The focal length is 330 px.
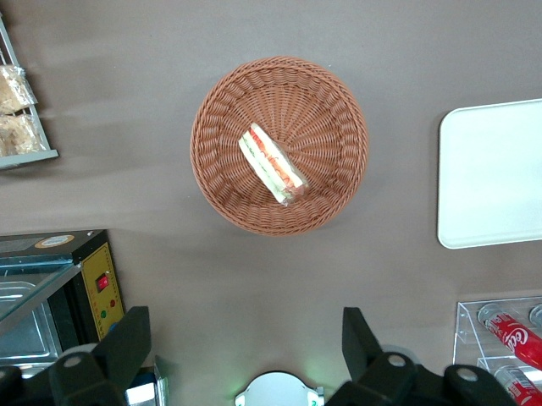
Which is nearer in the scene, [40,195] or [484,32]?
[484,32]

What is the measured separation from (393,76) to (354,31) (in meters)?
0.099

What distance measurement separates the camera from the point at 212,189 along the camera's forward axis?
56.7 cm

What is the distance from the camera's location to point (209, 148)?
1.854ft

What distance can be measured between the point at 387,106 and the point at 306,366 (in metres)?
0.565

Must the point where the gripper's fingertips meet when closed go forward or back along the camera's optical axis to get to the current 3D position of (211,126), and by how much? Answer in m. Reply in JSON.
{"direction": "forward", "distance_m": 0.389}

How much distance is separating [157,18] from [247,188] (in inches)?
12.48

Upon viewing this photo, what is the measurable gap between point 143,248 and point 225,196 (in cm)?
20.8

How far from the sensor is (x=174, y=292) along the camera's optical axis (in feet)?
2.211

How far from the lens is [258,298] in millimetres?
678

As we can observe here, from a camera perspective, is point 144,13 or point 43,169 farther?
point 43,169

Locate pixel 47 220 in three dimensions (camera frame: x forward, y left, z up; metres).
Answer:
(0.631, 0.438, -0.025)

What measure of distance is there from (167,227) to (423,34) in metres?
0.566

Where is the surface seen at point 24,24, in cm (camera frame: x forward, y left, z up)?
(53.7, 40.7, 30.0)

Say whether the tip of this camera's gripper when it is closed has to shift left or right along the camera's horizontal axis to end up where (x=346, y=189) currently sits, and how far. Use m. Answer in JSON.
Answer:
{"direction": "right", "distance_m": 0.138}

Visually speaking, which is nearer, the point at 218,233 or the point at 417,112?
the point at 417,112

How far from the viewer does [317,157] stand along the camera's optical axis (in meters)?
0.584

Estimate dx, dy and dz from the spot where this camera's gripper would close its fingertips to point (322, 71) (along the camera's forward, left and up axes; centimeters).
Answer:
(34.2, -8.8, 26.2)

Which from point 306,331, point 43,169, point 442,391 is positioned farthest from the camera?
point 306,331

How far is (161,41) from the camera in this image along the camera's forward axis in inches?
21.42

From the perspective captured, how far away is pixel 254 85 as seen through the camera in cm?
54.5

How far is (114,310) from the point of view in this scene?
2.077ft

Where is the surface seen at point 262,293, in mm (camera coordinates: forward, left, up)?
(674, 21, -176)

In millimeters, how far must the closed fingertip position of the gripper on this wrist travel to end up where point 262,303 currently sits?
538

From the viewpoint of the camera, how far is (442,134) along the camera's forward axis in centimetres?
58.2

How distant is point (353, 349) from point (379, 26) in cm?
56.2

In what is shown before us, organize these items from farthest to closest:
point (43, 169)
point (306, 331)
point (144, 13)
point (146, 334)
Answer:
point (306, 331), point (43, 169), point (144, 13), point (146, 334)
